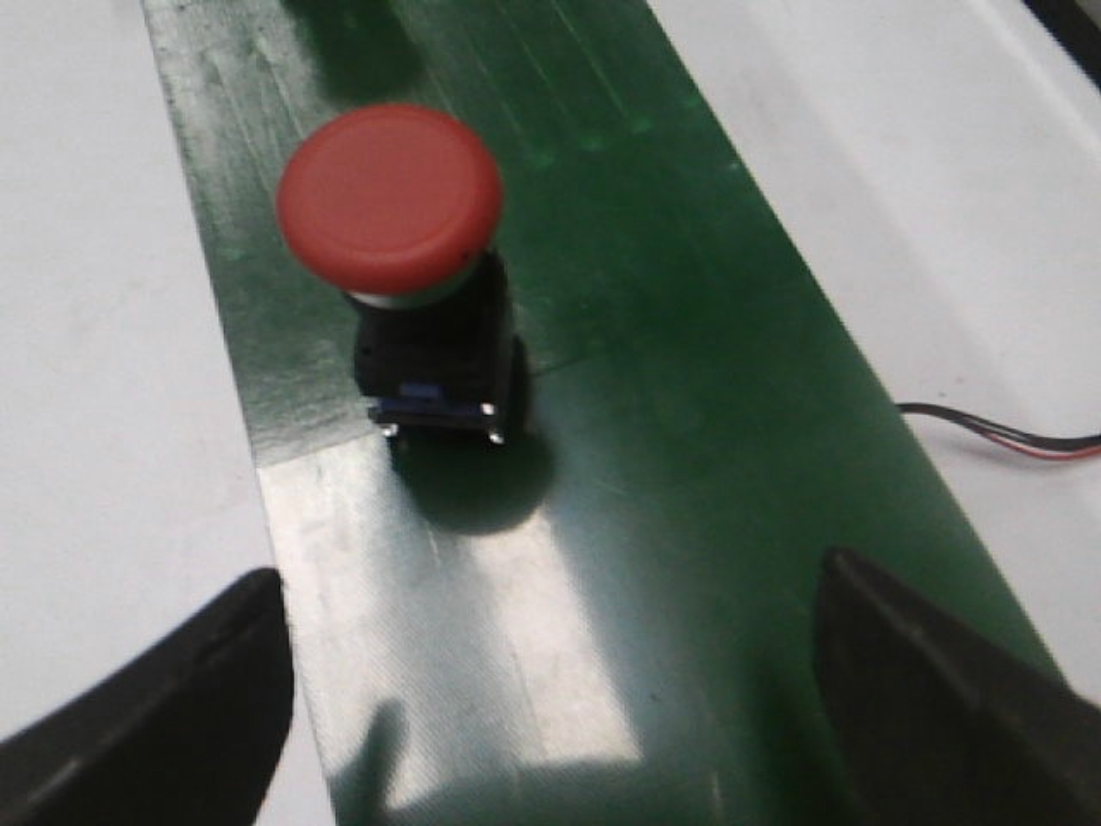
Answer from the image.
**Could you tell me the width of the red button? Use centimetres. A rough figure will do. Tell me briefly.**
Best guess: 4 cm.

